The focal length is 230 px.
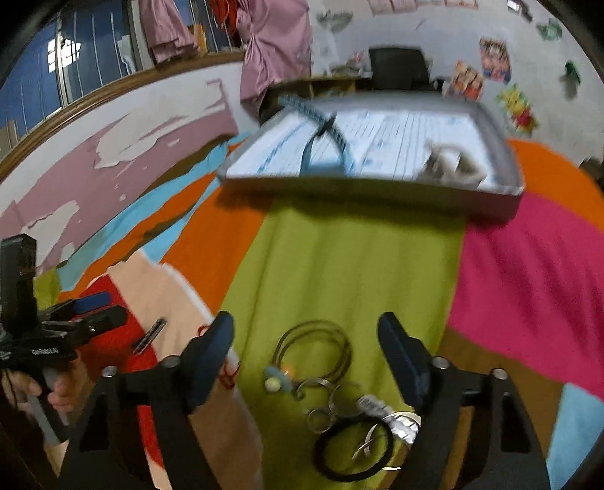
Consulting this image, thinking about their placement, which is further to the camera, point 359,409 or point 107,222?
point 107,222

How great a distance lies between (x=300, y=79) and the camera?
86.5 cm

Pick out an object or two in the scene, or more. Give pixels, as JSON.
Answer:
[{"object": "bangles", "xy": [315, 352]}]

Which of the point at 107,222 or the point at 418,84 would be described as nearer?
the point at 107,222

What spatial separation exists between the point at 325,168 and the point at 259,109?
115.5cm

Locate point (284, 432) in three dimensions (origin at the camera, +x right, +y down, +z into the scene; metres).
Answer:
(-0.014, 0.130, 0.131)

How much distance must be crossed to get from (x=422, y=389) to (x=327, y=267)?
0.144m

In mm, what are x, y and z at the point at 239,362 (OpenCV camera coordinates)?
(-54, 92, 176)

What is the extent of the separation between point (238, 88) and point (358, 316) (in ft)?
4.312

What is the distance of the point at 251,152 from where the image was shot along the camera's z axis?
32.6 centimetres

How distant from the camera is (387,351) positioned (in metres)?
0.092

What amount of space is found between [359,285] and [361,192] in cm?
8.1

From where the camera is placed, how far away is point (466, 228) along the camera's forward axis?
0.159 metres

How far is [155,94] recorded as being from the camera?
2.199 feet

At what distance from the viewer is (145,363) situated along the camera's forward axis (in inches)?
7.01

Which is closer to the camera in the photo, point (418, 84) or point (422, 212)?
point (422, 212)

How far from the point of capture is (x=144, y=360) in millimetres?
180

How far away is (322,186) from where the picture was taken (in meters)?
0.208
